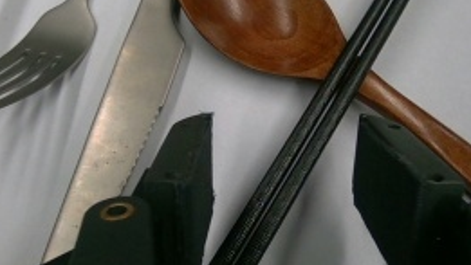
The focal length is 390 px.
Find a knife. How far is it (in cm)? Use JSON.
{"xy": [154, 44], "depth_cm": 14.0}
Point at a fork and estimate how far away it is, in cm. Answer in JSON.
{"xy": [53, 47], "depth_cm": 13.9}
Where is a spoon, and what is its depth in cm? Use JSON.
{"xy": [262, 17], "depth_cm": 13.3}
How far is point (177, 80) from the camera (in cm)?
13.9
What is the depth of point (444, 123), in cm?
13.3
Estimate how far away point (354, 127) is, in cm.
13.2
